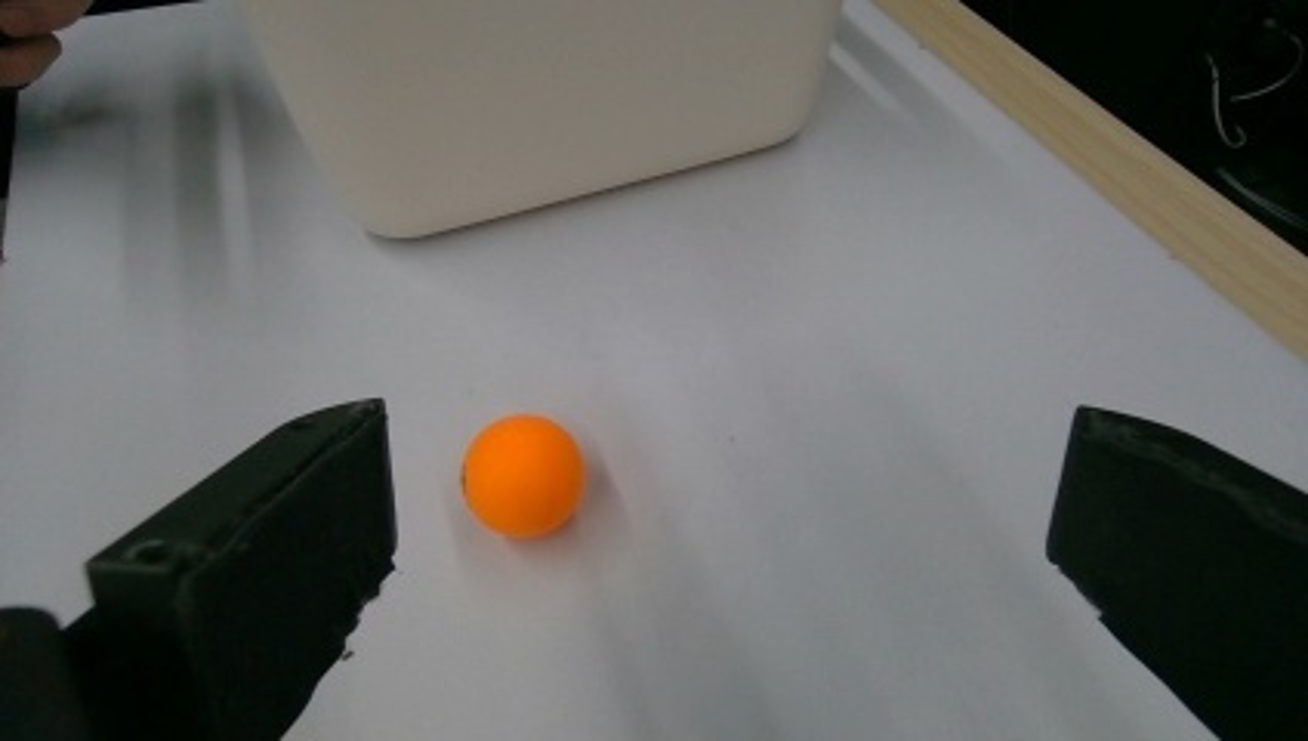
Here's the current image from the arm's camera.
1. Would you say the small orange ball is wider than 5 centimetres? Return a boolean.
false
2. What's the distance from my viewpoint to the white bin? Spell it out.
twenty-six centimetres
